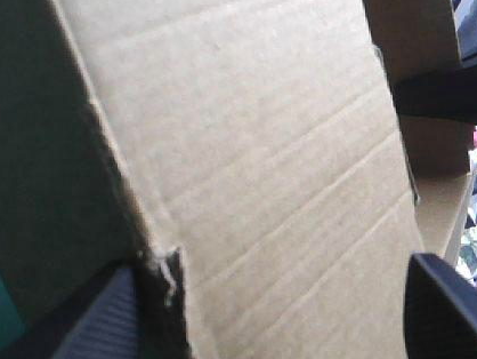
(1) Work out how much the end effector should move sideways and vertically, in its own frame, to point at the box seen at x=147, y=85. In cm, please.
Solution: left: 2.6 cm; up: 4.3 cm
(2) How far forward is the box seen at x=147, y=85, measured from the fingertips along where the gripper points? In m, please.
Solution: 0.013 m
